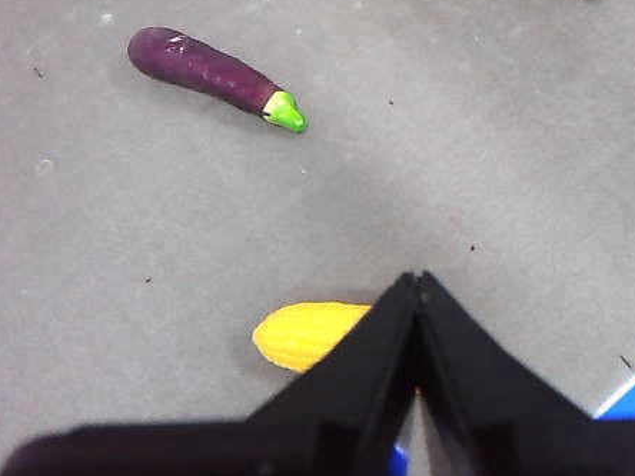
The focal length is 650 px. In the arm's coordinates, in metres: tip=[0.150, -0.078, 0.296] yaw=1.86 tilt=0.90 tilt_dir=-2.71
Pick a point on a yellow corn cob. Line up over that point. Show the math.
Yellow corn cob: at (306, 335)
Going straight down, the gripper lands at: (511, 468)
Error right in the image ≈ -0.113 m
Error up in the image ≈ 0.071 m
Image right, in the arm's axes = (cos(yaw), sin(yaw)) = (cos(1.86), sin(1.86)) = (-0.285, 0.958)
Image up, in the arm's axes = (-sin(yaw), cos(yaw)) = (-0.958, -0.285)
Move = error right × image right + error up × image up = -0.113 × (-0.285, 0.958) + 0.071 × (-0.958, -0.285) = (-0.036, -0.128) m
New position = tip + move = (0.150, -0.078) + (-0.036, -0.128) = (0.114, -0.206) m
Length of the move = √((-0.036)² + (-0.128)²) = 0.133 m
Lined up already (within 0.02 m)? 0.133 ≥ 0.02, so no
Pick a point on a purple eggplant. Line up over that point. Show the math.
Purple eggplant: at (212, 75)
Going straight down, the gripper lands at: (511, 468)
Error right in the image ≈ -0.202 m
Error up in the image ≈ 0.274 m
Image right, in the arm's axes = (cos(yaw), sin(yaw)) = (cos(1.86), sin(1.86)) = (-0.285, 0.958)
Image up, in the arm's axes = (-sin(yaw), cos(yaw)) = (-0.958, -0.285)
Move = error right × image right + error up × image up = -0.202 × (-0.285, 0.958) + 0.274 × (-0.958, -0.285) = (-0.205, -0.272) m
New position = tip + move = (0.150, -0.078) + (-0.205, -0.272) = (-0.055, -0.350) m
Length of the move = √((-0.205)² + (-0.272)²) = 0.341 m
Lined up already (within 0.02 m)? 0.341 ≥ 0.02, so no
